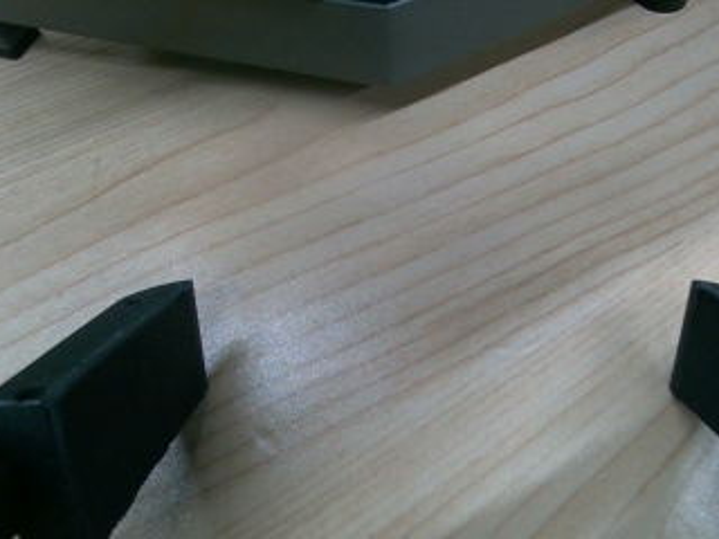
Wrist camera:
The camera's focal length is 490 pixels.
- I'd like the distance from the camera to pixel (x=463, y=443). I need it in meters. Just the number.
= 0.074
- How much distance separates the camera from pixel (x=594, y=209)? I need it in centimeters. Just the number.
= 9.3
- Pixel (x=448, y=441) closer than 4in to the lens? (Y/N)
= Y
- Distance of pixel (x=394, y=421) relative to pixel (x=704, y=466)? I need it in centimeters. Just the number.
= 4.8
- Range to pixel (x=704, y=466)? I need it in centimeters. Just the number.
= 7.1
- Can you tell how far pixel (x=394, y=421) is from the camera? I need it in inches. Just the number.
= 3.0
